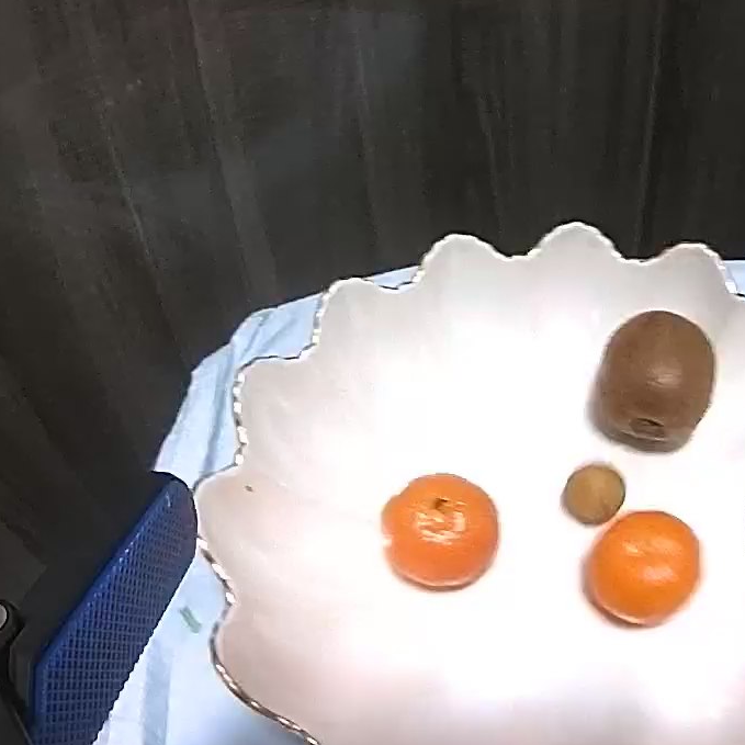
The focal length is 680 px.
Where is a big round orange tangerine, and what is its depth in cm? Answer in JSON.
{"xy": [439, 527], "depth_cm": 24.0}
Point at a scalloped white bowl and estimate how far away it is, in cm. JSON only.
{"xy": [537, 725], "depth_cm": 20.8}
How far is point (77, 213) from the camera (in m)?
0.355
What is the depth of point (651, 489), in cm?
29.2
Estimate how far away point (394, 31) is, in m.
0.435
